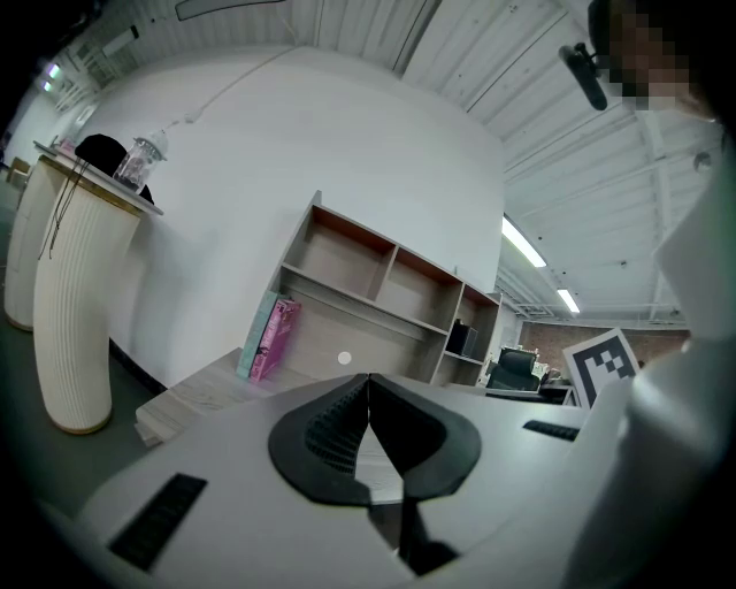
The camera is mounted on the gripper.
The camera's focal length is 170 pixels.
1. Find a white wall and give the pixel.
(345, 151)
